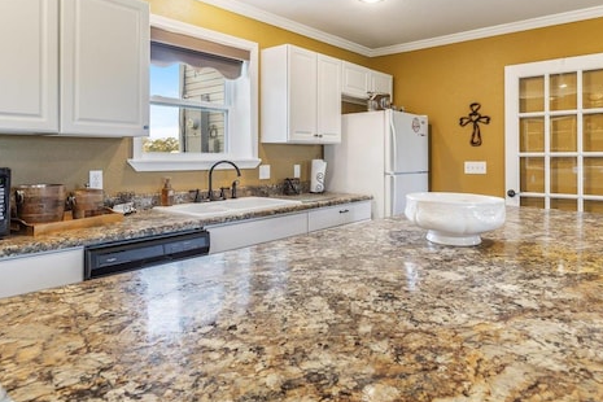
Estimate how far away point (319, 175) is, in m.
3.85
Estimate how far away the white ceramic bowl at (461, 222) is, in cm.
137.8
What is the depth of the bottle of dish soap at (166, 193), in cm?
278.1
